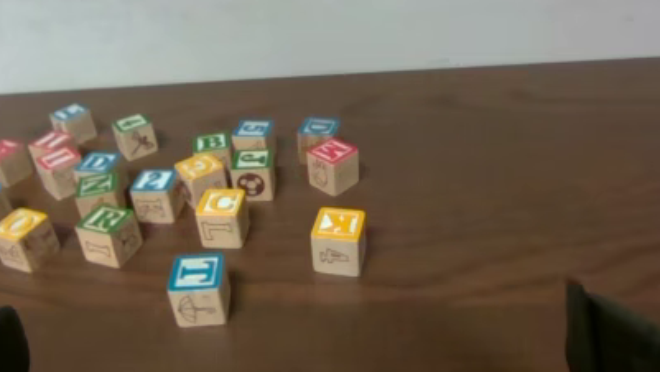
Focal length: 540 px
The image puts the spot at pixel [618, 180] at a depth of 42 centimeters.
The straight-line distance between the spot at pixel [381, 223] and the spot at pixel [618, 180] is 18 centimeters.
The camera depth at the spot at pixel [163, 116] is 55 centimeters.
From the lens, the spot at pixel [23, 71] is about 61 centimeters away.
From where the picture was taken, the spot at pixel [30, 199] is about 43 centimeters away.
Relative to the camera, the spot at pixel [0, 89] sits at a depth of 63 centimeters.
